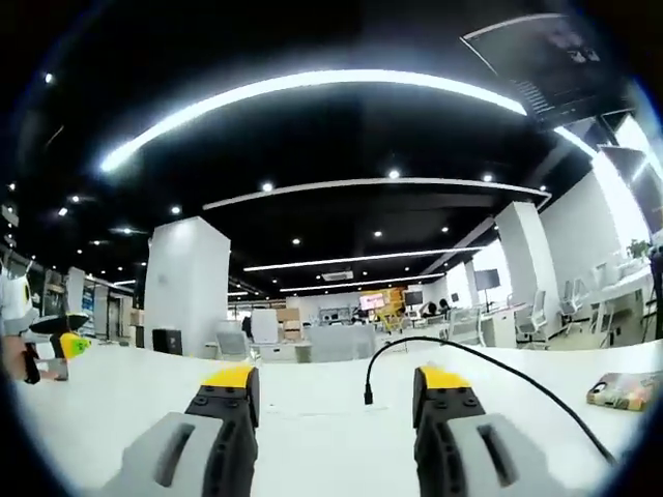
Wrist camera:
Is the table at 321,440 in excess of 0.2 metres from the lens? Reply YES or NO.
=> YES
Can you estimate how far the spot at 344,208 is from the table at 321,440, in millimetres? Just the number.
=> 3302
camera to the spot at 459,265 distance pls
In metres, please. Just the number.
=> 5.351
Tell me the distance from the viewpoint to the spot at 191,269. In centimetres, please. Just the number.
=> 237.7
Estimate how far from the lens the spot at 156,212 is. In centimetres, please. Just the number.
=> 278.3
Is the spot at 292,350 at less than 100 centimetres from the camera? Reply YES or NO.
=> NO
